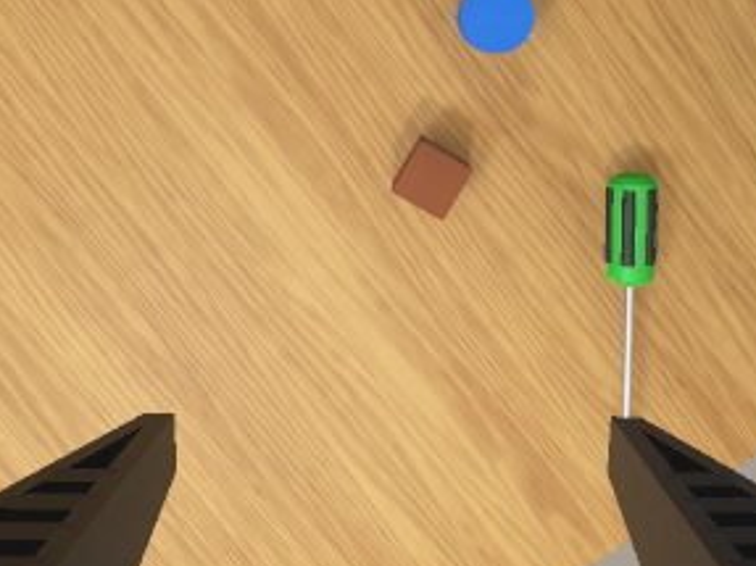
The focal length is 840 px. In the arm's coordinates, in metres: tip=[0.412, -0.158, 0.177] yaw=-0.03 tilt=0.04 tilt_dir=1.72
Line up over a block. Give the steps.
Block: at (430, 177)
Going straight down, the gripper lands at: (401, 177)
Offset right in the image ≈ 0.013 m
Offset up in the image ≈ 0.000 m
Image right, in the arm's axes = (cos(yaw), sin(yaw)) = (cos(-0.03), sin(-0.03)) = (1.000, -0.030)
Image up, in the arm's axes = (-sin(yaw), cos(yaw)) = (0.030, 1.000)
Move = offset right * image right + offset up * image up = 0.013 * (1.000, -0.030) + 0.000 * (0.030, 1.000) = (0.013, 0.000) m
Goal = tip + move = (0.412, -0.158) + (0.013, 0.000) = (0.425, -0.158) m
Distance to move = sqrt(0.013^2 + 0.000^2) = 0.013 m
Lined up before moving (within 0.02 m)? 0.013 < 0.02, so yes
